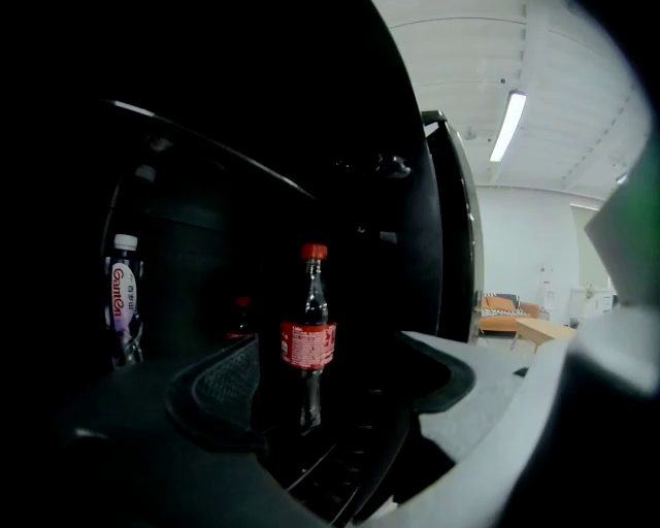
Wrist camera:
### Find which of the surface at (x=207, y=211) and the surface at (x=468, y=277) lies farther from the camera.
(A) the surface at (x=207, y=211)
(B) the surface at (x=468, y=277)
(A) the surface at (x=207, y=211)

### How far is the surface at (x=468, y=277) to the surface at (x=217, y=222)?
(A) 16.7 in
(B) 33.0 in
(A) 16.7 in

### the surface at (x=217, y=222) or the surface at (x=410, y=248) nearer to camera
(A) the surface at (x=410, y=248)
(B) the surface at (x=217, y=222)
(A) the surface at (x=410, y=248)

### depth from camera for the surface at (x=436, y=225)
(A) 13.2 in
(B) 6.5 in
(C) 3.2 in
(B) 6.5 in

